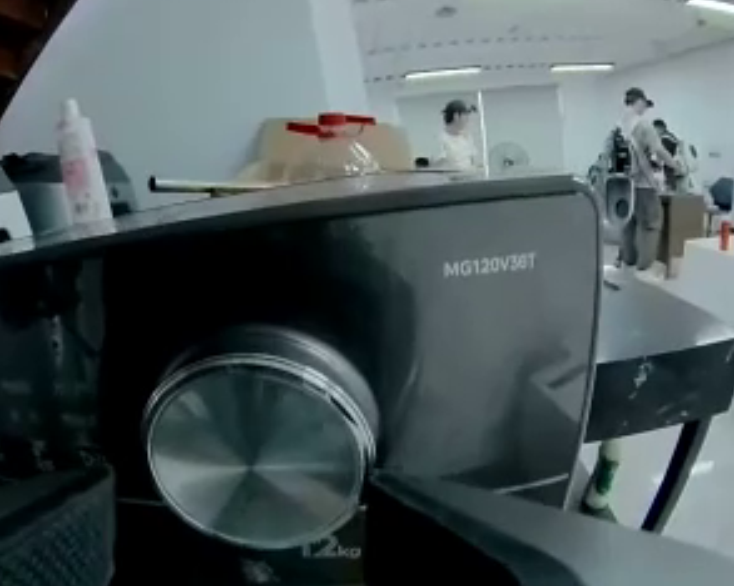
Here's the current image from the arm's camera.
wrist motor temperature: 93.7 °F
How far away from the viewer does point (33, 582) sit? ~0.043 m
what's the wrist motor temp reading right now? 93.7 °F
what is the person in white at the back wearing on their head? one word cap
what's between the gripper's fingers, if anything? a round silver knob
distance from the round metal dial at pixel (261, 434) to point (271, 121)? ~1.526 m
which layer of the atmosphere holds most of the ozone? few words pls the stratosphere
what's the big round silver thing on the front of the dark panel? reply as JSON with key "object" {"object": "knob"}
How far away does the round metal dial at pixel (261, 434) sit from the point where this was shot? ~0.090 m
